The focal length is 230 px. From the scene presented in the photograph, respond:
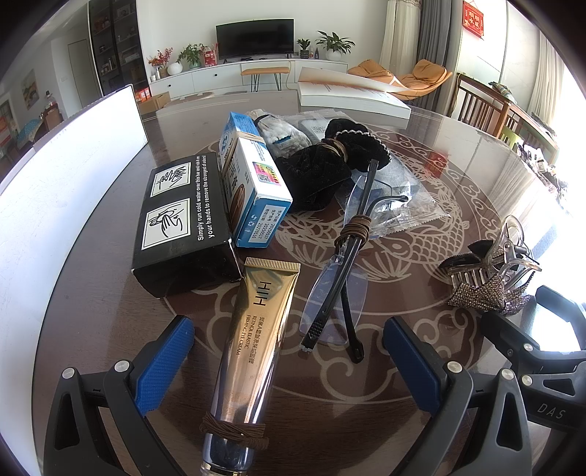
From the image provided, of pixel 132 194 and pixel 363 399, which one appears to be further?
pixel 132 194

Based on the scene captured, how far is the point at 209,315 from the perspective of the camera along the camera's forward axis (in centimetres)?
12.0

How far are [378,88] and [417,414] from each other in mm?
529

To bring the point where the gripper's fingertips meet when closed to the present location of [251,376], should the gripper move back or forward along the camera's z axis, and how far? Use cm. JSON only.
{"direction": "back", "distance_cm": 4.1}

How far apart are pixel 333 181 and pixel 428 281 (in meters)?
0.096

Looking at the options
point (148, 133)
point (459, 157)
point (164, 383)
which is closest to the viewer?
point (164, 383)

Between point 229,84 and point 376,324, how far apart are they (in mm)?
2893

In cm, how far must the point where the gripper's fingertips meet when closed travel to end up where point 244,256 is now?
4.5

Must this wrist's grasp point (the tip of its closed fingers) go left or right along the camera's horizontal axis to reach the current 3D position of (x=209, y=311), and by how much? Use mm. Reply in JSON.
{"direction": "left", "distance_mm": 44}

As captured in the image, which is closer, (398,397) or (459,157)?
(398,397)

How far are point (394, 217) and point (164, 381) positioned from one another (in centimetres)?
18.1

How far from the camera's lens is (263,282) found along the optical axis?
12.6cm

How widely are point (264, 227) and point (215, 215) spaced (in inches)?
1.14

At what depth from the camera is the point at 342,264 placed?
11.1 cm

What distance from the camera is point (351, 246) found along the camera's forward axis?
0.115 meters

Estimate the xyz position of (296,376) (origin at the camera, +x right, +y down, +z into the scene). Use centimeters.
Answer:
(0.5, 6.1, 10.1)

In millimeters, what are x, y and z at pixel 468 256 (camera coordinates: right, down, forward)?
(126, 1, 119)

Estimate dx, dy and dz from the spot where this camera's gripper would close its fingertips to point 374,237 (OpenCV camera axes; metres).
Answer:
(0.063, -0.047, 0.023)

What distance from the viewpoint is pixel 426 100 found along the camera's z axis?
66.39 inches

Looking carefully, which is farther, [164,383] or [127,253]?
[127,253]

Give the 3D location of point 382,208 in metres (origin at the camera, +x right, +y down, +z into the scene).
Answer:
(0.074, -0.035, 0.161)

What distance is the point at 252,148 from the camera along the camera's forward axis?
0.142 meters

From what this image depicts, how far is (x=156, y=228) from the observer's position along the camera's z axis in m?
0.113

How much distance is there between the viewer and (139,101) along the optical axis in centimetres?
183.5

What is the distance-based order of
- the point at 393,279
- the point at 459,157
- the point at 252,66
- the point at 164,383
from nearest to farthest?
1. the point at 164,383
2. the point at 393,279
3. the point at 459,157
4. the point at 252,66

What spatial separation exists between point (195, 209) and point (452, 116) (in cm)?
268.2

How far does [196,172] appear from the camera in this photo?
0.143 m
